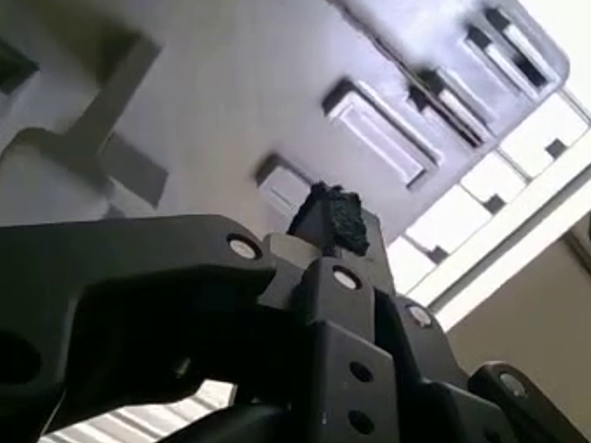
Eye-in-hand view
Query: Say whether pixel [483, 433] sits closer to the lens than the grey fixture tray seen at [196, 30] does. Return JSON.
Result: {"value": true}
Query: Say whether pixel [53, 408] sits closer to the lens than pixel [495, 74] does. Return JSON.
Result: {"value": true}
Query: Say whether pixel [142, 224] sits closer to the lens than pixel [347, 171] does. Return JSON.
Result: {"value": true}
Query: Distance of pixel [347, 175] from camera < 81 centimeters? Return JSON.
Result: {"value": true}
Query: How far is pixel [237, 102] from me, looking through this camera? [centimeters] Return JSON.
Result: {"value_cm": 31}
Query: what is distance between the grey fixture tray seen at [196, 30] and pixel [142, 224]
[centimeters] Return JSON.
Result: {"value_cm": 21}
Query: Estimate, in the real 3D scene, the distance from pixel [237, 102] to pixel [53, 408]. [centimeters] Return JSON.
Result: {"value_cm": 25}
